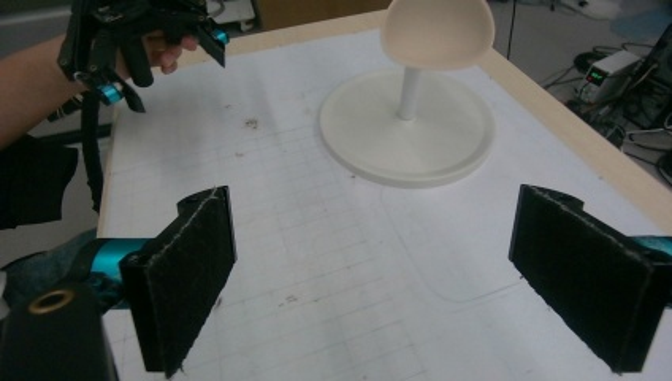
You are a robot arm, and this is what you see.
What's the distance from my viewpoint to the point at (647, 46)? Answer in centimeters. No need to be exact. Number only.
162
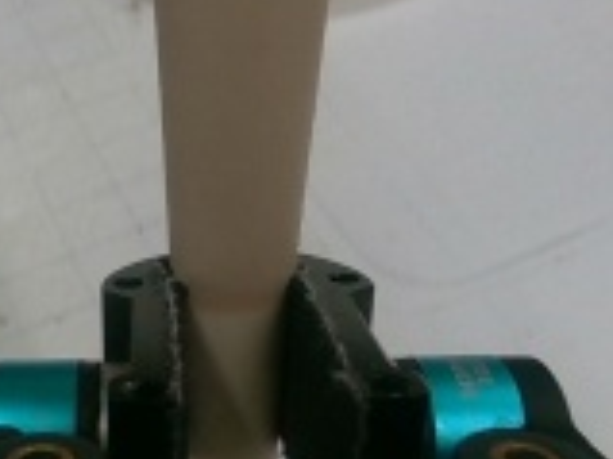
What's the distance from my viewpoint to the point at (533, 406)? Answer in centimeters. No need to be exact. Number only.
9
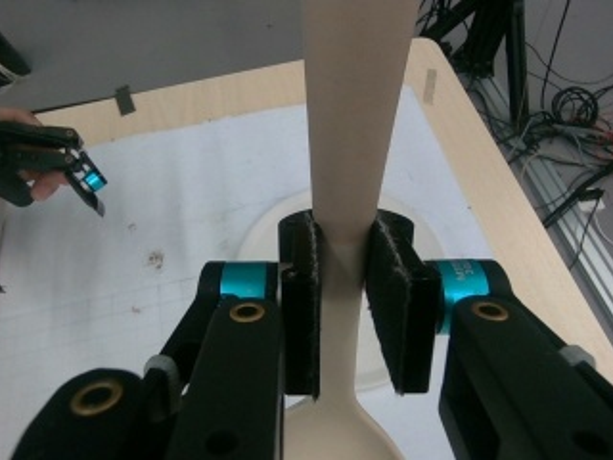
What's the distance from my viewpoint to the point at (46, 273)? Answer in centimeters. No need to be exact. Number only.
43
